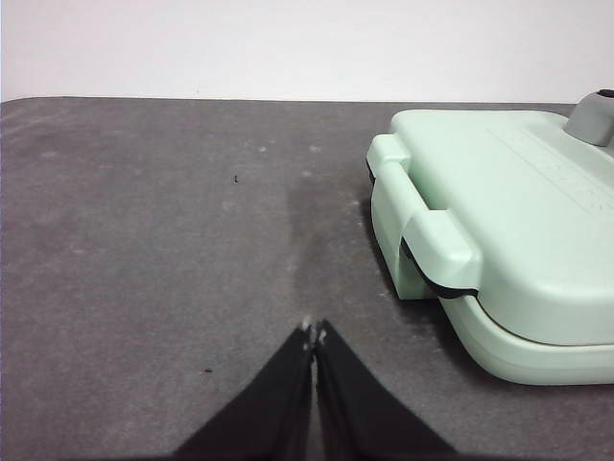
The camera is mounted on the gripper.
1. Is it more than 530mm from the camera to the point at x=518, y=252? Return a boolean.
false
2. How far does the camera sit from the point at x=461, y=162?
roughly 30.0cm
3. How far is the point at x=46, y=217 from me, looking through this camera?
roughly 37.6cm
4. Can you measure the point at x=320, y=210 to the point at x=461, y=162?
roughly 14.8cm
